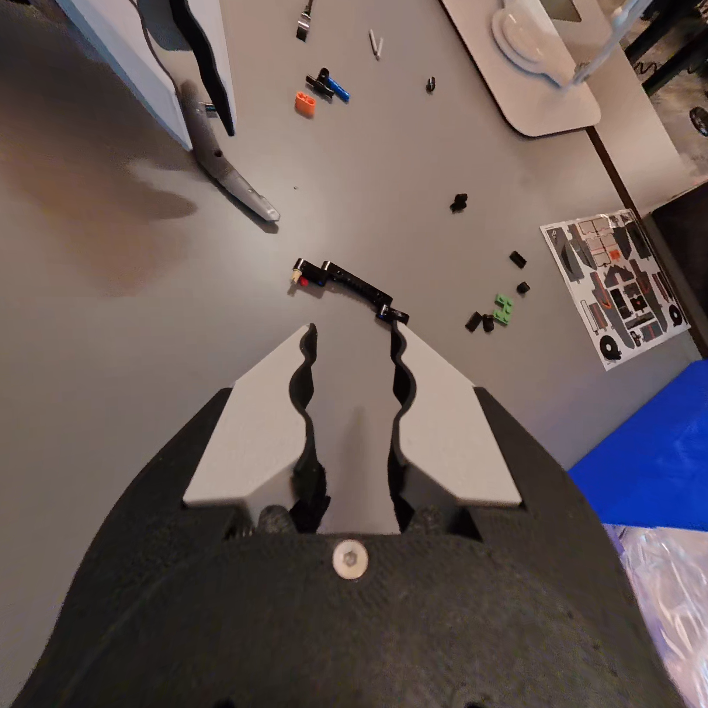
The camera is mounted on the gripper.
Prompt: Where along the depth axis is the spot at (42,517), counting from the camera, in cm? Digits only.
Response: 13.8

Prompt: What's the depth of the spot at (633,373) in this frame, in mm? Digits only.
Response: 285

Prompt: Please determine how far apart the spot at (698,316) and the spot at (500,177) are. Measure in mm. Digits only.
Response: 288

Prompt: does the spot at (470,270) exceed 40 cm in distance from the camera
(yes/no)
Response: no

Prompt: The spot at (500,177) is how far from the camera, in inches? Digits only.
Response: 11.4

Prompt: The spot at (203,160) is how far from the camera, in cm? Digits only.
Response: 19.7

